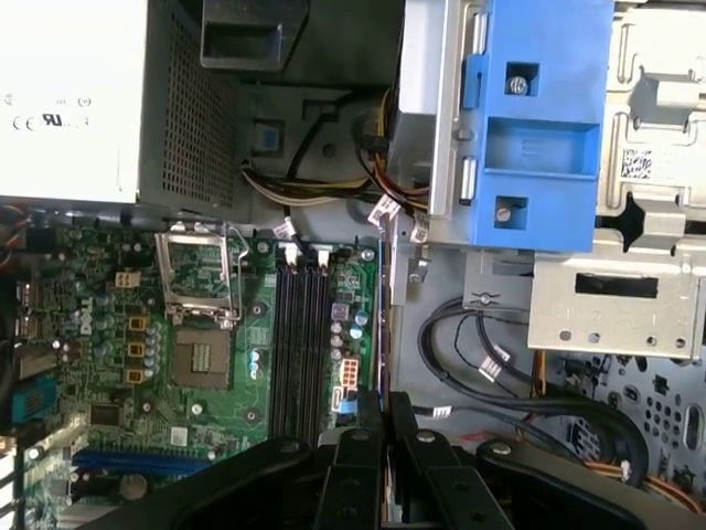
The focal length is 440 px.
- am i right that the spot at (36, 46) is further from camera than the spot at (252, 489)
True or false?
= true
- am i right that the spot at (248, 459) is further from camera than the spot at (456, 334)
True or false?
= false
- am i right that the spot at (556, 458) is further from camera than the spot at (562, 39)
True or false?
= false
